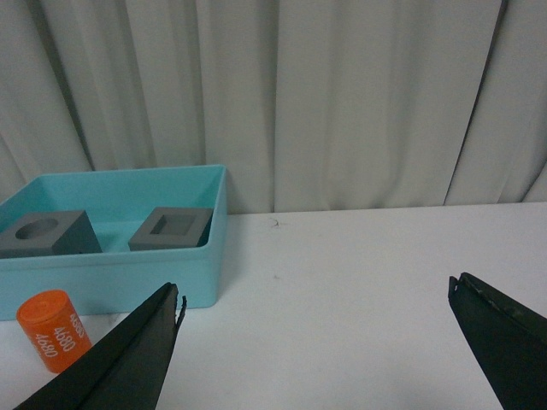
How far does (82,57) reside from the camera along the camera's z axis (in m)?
0.48

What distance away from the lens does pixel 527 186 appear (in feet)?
2.04

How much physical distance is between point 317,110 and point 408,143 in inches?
6.52

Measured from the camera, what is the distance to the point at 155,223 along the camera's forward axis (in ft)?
1.50

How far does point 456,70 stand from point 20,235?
2.125 feet

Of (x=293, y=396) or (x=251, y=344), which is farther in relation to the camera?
(x=251, y=344)

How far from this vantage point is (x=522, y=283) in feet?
1.52

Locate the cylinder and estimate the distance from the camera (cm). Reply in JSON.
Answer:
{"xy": [55, 330], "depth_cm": 33.3}

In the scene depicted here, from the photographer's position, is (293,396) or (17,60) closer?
(293,396)

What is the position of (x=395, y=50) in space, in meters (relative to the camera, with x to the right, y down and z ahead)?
(0.174, -0.229, 0.487)

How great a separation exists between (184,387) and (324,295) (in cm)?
20.3

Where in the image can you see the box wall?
(112, 277)

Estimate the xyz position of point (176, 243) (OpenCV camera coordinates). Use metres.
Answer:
(-0.120, 0.043, 0.418)

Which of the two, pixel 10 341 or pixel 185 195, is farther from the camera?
pixel 185 195

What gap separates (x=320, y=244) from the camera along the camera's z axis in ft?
1.79

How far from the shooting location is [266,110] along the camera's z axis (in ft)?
1.74

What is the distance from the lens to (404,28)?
0.47 meters

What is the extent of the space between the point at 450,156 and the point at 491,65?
0.15 m

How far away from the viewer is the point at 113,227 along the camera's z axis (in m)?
0.60
